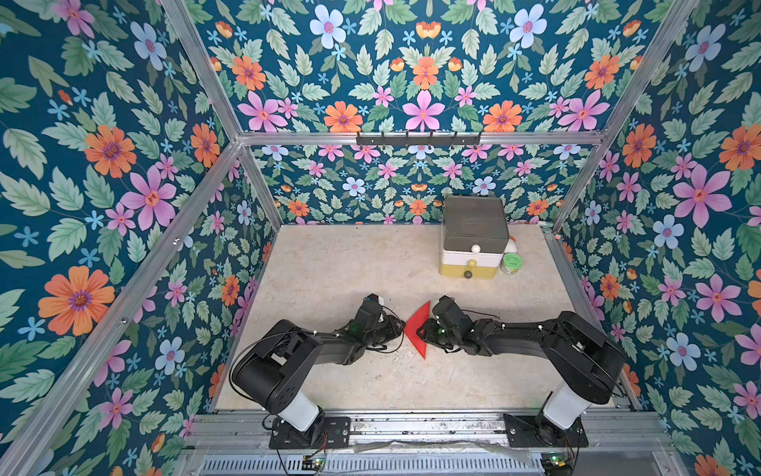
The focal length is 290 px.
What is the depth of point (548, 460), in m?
0.72
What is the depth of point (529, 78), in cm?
82.3
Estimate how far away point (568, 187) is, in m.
1.11
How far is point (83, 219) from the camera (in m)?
0.52
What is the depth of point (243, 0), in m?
0.69
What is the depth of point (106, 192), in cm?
55.7
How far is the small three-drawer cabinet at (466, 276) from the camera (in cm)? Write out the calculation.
Endpoints: (438, 273), (495, 279)
Real size ≈ 20.6 cm
Size in the image = √((495 - 438)² + (279 - 273)²) = 57 px
Depth = focal length × real size / size in the image = 290 × 20.6 / 57 = 104.8 cm
